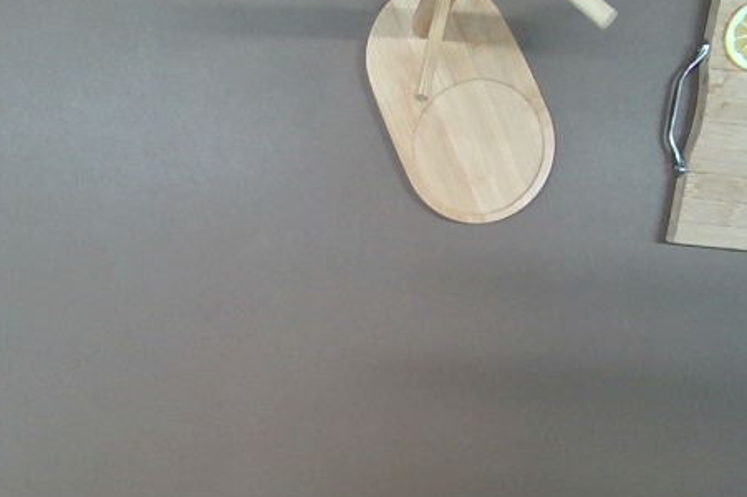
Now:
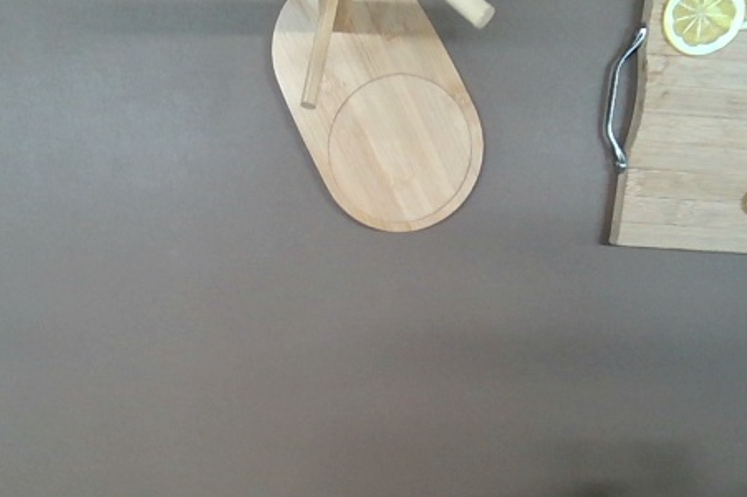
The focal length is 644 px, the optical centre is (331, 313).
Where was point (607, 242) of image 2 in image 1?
[663, 240]
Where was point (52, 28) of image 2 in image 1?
[166, 27]
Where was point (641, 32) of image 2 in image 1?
[704, 48]
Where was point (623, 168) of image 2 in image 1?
[682, 172]
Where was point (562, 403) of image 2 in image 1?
[616, 390]
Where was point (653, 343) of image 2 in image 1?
[703, 337]
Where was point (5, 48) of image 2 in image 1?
[123, 43]
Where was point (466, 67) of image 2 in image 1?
[541, 74]
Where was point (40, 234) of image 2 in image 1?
[142, 213]
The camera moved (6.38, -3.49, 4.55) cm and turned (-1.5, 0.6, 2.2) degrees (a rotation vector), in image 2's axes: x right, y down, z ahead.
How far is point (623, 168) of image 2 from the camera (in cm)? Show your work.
Same point in image 1: (682, 172)
Lens distortion: small
With the camera's turn undone = (682, 172) rotated by (1.5, -0.6, -2.2) degrees = (670, 142)
Shift in x = 670 − 623 = 47 px
Pixels from centre = 670 − 331 = 339 px
Depth = (focal length × move right − pixels from centre × move ahead) / shift = (644 × 6.38 − 339 × 4.55) / 47 = (4108.72 − 1542.45) / 47 = 2566.27 / 47 = 54.6 cm
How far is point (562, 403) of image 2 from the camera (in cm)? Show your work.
Same point in image 1: (616, 390)
Lens distortion: small
With the camera's turn undone = (616, 390) rotated by (1.5, -0.6, -2.2) degrees = (610, 362)
Shift in x = 610 − 562 = 48 px
Pixels from centre = 610 − 331 = 279 px
Depth = (focal length × move right − pixels from centre × move ahead) / shift = (644 × 6.38 − 279 × 4.55) / 48 = (4108.72 − 1269.45) / 48 = 2839.27 / 48 = 59.2 cm
